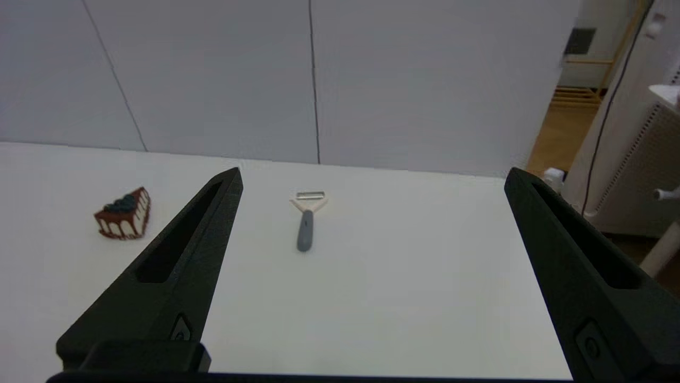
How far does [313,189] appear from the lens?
0.654 metres

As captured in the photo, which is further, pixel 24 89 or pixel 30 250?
pixel 24 89

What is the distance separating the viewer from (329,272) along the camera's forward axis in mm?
503

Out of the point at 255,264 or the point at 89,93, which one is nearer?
the point at 255,264

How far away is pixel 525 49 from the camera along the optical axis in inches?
20.35

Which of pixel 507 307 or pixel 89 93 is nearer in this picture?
pixel 507 307

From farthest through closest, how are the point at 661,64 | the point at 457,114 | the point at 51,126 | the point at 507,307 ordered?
the point at 661,64
the point at 51,126
the point at 457,114
the point at 507,307

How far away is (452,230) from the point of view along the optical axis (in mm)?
564

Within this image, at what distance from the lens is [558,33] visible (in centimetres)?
49.8

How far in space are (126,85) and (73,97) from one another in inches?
5.15

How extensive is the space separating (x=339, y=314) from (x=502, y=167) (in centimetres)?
42.2

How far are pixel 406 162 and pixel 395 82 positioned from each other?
0.164 m

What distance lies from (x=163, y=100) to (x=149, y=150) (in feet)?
0.467

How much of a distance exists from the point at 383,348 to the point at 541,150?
2.144 m

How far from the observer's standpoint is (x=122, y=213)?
51.8 cm

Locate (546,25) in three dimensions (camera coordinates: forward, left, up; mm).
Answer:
(493, -298, 241)

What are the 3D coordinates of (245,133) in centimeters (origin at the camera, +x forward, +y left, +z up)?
(67.6, 18.8, 11.4)

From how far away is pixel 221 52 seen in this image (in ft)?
1.904

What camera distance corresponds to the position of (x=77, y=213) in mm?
585

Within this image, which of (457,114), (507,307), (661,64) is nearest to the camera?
(507,307)

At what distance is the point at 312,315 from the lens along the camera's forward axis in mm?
448

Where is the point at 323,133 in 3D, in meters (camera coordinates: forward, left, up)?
(0.659, 0.034, 0.112)

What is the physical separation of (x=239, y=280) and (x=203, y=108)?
349 mm
